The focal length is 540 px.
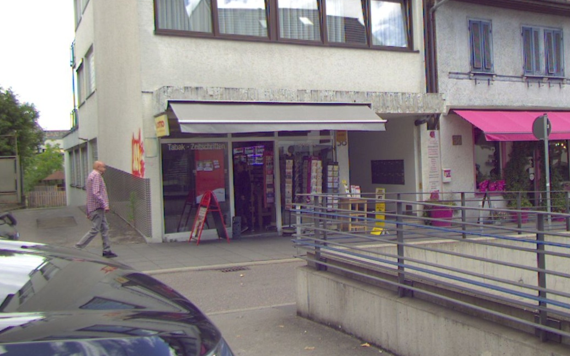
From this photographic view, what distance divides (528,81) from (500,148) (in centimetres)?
243

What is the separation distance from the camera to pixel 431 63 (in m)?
15.4

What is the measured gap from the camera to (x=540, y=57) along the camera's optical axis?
56.9 feet

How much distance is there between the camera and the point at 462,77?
51.9 ft

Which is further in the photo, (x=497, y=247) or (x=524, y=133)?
(x=524, y=133)

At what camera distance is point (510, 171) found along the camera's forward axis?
16.4m

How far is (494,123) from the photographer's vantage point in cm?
1474

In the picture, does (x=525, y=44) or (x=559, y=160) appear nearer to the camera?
(x=525, y=44)

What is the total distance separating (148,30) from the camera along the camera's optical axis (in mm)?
11703

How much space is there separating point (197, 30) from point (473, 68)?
27.6ft

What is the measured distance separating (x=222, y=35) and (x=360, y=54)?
381cm

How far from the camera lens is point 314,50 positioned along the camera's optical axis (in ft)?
44.3

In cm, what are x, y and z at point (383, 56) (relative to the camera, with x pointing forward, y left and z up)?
(1448, -268, 317)

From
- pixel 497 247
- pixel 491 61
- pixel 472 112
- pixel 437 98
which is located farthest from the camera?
pixel 491 61

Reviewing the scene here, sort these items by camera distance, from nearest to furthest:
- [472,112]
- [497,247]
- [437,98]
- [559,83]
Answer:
[497,247] < [437,98] < [472,112] < [559,83]

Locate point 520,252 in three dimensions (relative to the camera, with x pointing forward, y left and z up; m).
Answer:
(6.66, -2.93, -0.89)

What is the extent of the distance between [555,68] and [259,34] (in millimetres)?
10726

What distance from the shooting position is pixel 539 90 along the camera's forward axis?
56.7ft

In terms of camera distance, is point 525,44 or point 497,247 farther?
point 525,44

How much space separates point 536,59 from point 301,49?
874 cm

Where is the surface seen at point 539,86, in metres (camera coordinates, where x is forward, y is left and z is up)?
(17.35, -8.35, 2.88)

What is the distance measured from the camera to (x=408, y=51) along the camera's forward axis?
14798 mm

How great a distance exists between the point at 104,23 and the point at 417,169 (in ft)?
31.5
